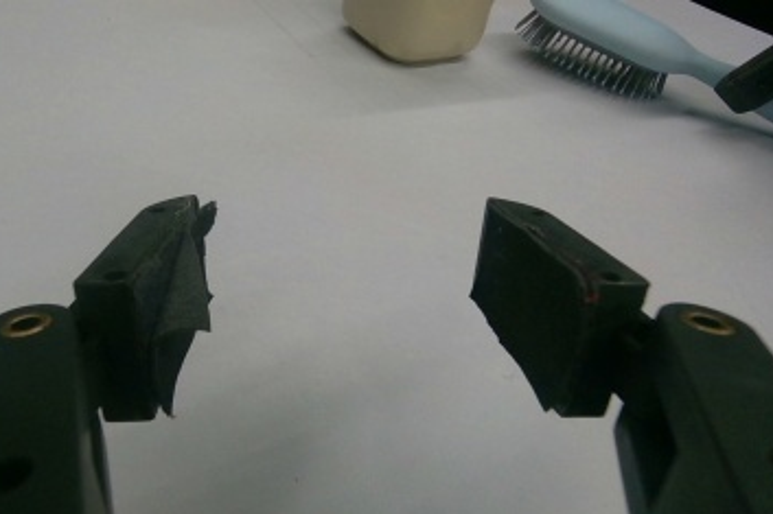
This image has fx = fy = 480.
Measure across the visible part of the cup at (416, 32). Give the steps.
True span ≈ 8.6 cm
Edge pixels: (353, 32), (482, 32)
Span in the image = 482 − 353 = 129 px
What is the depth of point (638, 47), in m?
0.311
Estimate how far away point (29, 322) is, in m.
0.074
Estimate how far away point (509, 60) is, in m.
0.350
